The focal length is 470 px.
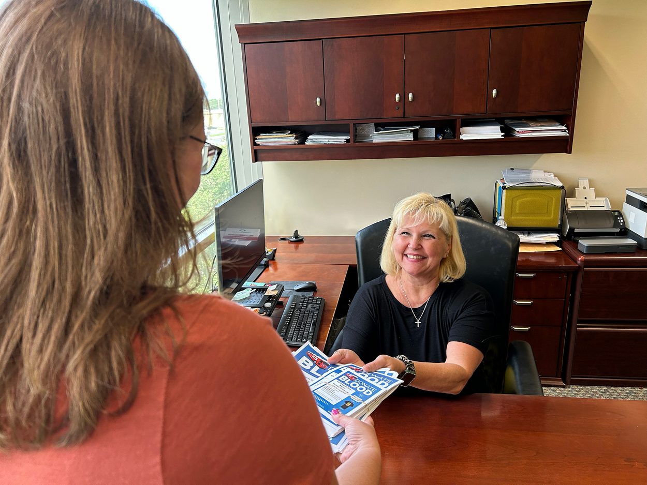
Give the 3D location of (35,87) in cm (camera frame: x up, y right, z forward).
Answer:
(15, -27, 44)

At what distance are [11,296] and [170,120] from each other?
23 centimetres

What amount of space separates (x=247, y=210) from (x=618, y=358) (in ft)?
7.26

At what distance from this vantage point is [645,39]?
2.67 metres

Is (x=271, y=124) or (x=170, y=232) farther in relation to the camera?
(x=271, y=124)

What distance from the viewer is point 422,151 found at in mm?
2775

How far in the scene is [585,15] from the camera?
240cm

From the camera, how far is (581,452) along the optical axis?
1.07m

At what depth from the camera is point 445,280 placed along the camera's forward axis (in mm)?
1716

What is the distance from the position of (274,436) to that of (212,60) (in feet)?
9.61

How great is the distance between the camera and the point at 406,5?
9.32 feet

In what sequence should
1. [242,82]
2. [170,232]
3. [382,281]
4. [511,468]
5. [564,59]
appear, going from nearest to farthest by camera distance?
[170,232], [511,468], [382,281], [564,59], [242,82]

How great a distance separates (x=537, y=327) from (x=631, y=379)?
0.61 metres

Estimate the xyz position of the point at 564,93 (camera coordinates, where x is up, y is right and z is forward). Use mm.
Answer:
(808, 1308, 2525)

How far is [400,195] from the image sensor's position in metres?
3.18

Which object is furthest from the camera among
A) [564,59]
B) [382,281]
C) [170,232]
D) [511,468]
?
[564,59]

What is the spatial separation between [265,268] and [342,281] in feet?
1.58

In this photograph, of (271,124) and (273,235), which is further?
(273,235)

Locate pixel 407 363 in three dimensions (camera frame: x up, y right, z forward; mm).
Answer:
(-356, 247, 1366)

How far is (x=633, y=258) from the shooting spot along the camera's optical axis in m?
2.43

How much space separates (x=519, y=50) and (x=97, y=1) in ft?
8.23

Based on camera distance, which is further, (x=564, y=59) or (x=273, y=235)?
(x=273, y=235)

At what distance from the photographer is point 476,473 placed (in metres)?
1.01
